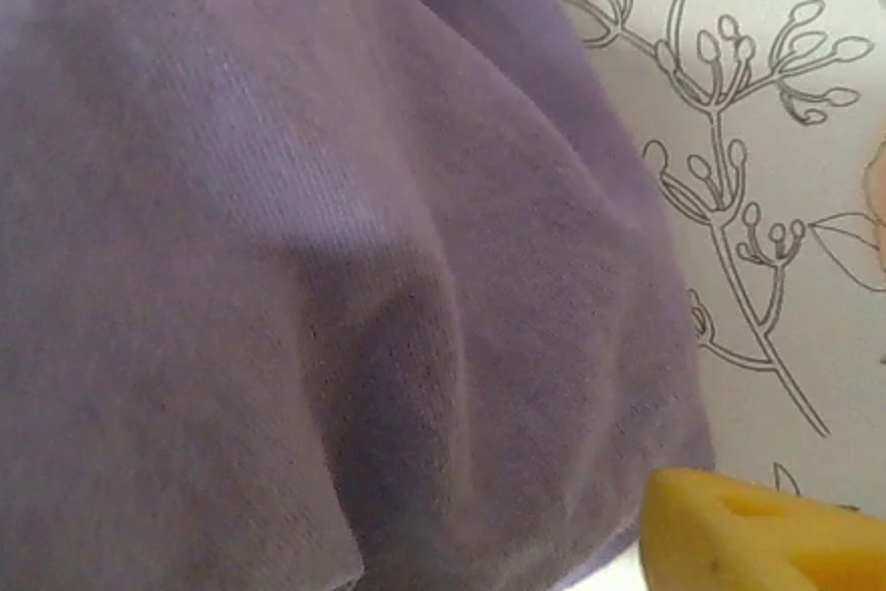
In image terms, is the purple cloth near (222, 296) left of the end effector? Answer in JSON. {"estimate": true}
